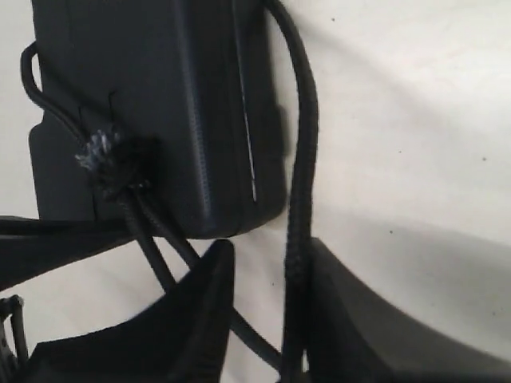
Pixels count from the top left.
**For lining up with the knot seen at (x=108, y=159), which lateral direction is correct for the gripper?**
left

**Hey, can you tell whether the gripper is left or right of the case seen at (x=160, y=72) in this picture?**
right

**With the knot seen at (x=108, y=159) as the reference, is the case seen at (x=160, y=72) down or up on screen?**
up

**Moving forward 5.1cm, would the gripper's fingertips stop short of the case seen at (x=160, y=72)?**
yes

